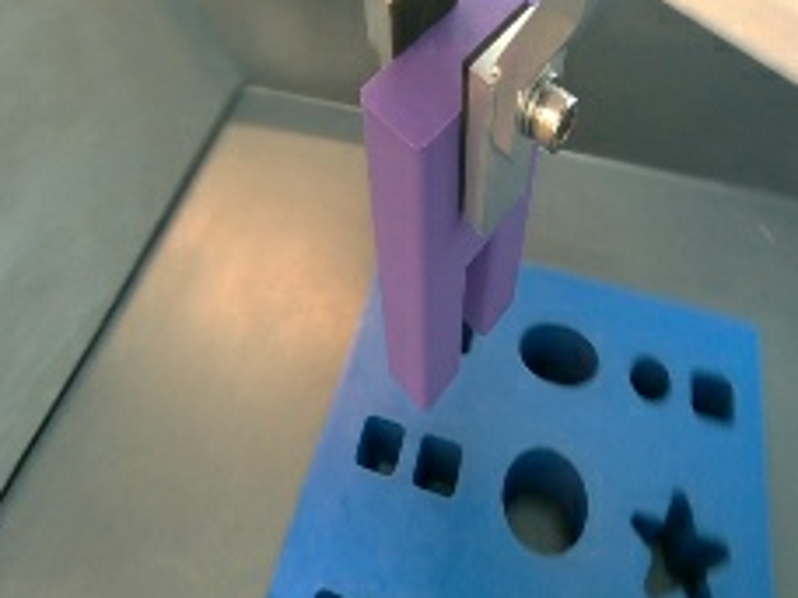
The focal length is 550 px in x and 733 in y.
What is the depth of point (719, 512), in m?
0.267
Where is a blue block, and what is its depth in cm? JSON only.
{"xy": [617, 431], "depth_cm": 28.9}
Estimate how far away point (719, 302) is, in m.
0.380
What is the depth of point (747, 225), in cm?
41.1
